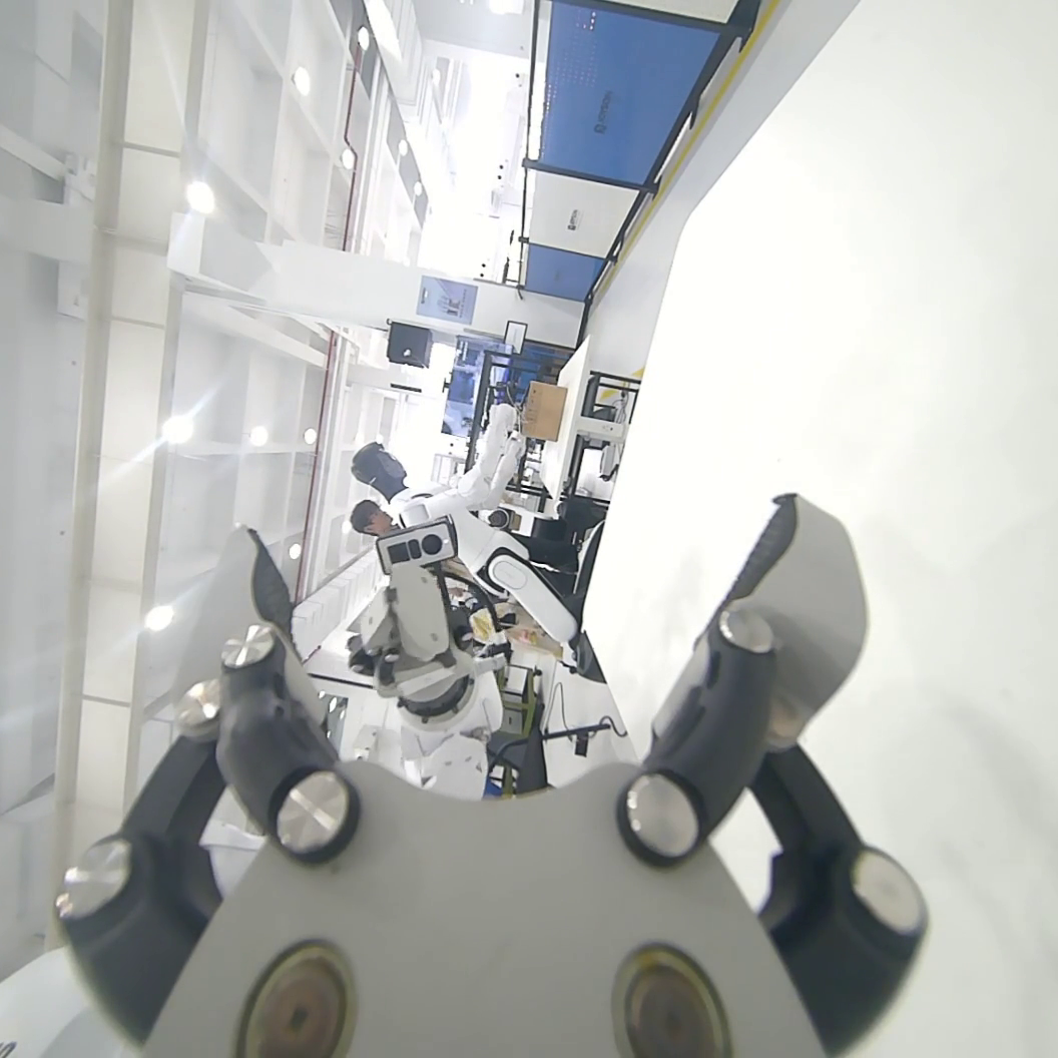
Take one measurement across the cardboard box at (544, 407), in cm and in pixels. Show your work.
Actual size ≈ 22.6 cm
Opposite edges: (539, 438), (548, 384)
Apparent size = √((548 - 539)² + (438 - 384)²) = 55 px
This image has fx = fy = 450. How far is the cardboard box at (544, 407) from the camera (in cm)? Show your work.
Depth = focal length · actual size / apparent size = 450 · 22.6 / 55 = 184.9 cm
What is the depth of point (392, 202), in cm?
519.7
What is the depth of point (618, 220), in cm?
389.5
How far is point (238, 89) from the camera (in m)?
3.413
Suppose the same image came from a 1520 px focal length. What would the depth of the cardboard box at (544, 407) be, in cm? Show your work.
Depth = focal length · actual size / apparent size = 1520 · 22.6 / 55 = 624.6 cm
